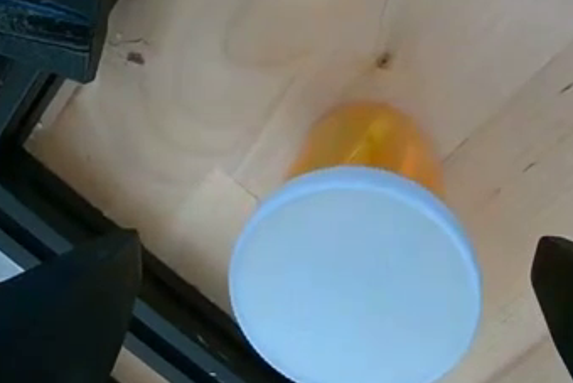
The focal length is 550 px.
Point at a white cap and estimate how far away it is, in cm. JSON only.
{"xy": [356, 309], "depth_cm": 9.6}
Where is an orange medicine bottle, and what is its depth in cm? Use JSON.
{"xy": [371, 147], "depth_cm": 13.8}
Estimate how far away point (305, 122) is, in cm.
15.7
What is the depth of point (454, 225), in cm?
9.0
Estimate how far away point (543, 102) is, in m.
0.144
